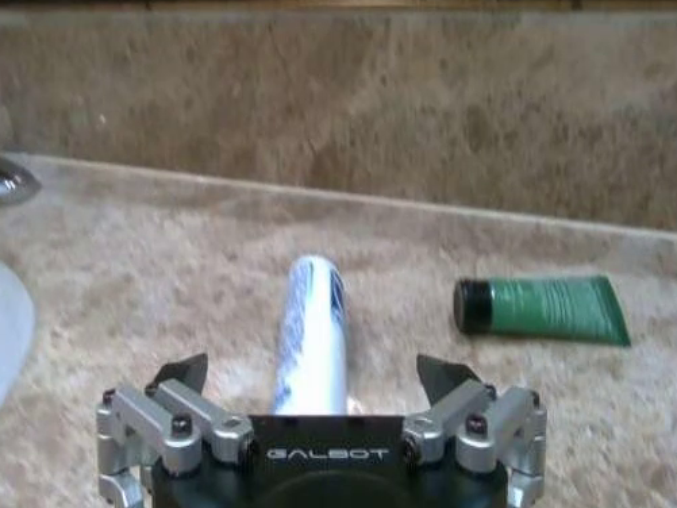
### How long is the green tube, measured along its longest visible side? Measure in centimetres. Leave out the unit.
10.3

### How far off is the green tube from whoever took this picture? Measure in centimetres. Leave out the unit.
26.5

